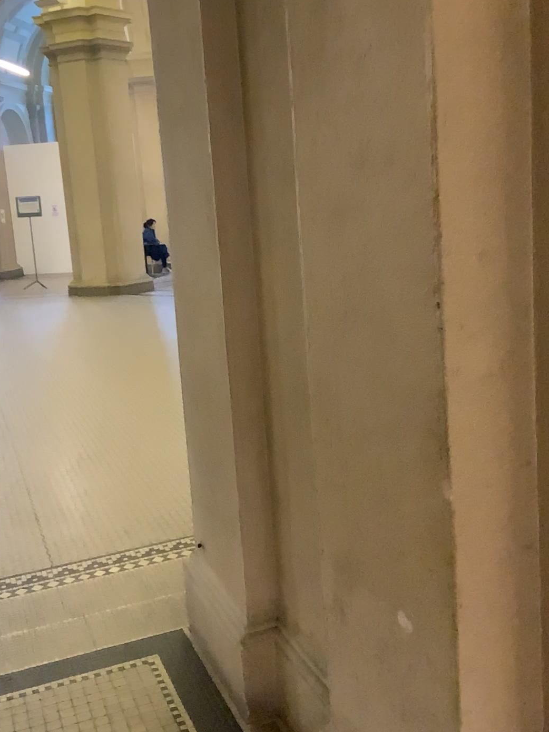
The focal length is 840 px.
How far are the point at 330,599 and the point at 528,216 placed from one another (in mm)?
995

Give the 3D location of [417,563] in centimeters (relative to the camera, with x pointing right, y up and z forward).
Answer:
(25, -35, 150)

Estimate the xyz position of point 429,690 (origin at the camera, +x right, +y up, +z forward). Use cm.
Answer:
(28, -58, 154)

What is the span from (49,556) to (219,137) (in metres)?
2.20

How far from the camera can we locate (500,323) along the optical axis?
1356 millimetres

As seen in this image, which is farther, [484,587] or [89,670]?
[89,670]

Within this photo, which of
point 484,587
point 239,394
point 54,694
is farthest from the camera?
point 54,694

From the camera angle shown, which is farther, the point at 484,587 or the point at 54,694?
the point at 54,694

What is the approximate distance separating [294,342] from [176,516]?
215 centimetres

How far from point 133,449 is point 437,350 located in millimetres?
3863

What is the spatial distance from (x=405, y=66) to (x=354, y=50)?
0.17 metres

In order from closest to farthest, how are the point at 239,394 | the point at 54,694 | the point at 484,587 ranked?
the point at 484,587, the point at 239,394, the point at 54,694

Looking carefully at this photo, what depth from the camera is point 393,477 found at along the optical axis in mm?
1526

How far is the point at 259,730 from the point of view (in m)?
2.46

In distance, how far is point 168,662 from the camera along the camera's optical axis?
2791 millimetres

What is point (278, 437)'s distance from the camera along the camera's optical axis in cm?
231

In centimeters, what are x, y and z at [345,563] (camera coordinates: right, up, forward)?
(15, -42, 180)

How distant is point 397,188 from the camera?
1369 mm

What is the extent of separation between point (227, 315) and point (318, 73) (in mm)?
874

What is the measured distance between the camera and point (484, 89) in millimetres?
1267

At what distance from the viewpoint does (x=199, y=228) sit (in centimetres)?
244

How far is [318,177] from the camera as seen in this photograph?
64.5 inches
